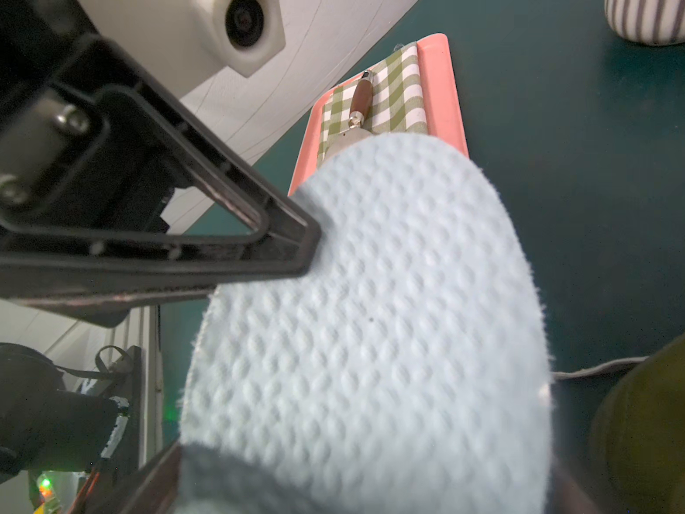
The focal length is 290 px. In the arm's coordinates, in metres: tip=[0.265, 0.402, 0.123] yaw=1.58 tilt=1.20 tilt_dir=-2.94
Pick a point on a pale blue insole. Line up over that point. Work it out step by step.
Pale blue insole: pixel (380, 317)
Going straight down, the gripper lands at: (366, 428)
Offset right in the picture ≈ 0.023 m
Offset up in the picture ≈ 0.011 m
Picture right, in the arm's axes = (cos(yaw), sin(yaw)) = (cos(1.58), sin(1.58)) = (-0.009, 1.000)
Picture up, in the arm's axes = (-sin(yaw), cos(yaw)) = (-1.000, -0.009)
Move = offset right × picture right + offset up × picture up = 0.023 × (-0.009, 1.000) + 0.011 × (-1.000, -0.009) = (-0.011, 0.023) m
Target = tip + move = (0.265, 0.402) + (-0.011, 0.023) = (0.254, 0.425) m
Distance to move = √((-0.011)² + 0.023²) = 0.025 m
Lined up before the move (within 0.02 m)? 0.025 ≥ 0.02, so no
